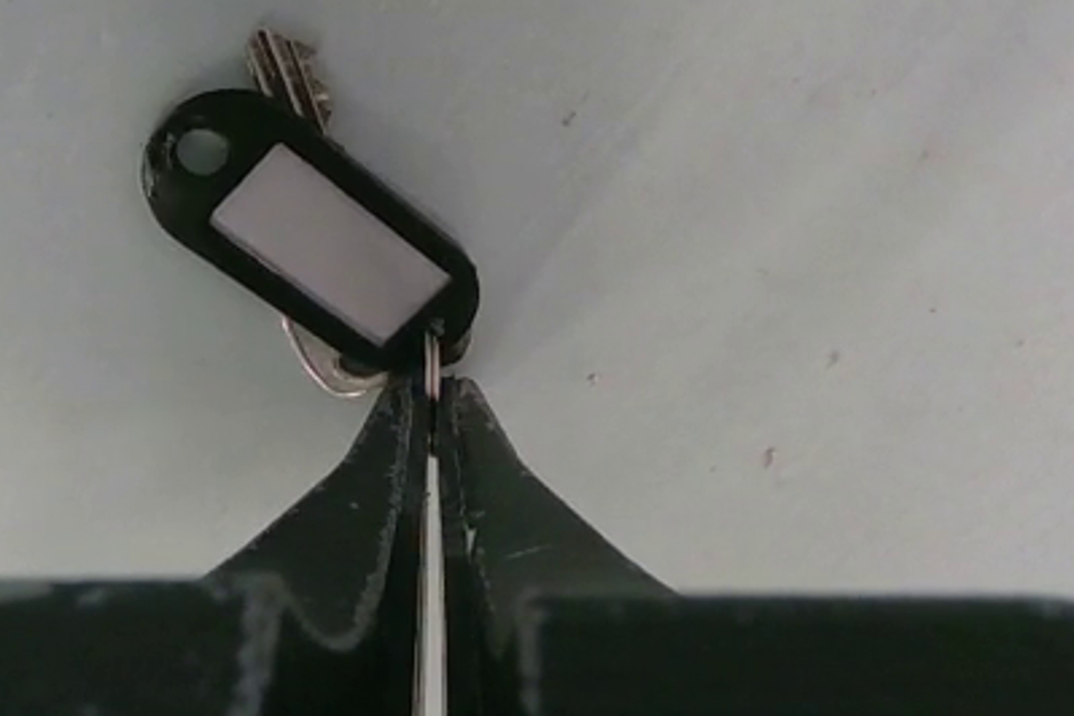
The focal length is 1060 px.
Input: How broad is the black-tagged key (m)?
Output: 0.022
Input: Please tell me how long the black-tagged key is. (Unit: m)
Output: 0.051
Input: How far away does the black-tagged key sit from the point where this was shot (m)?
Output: 0.131
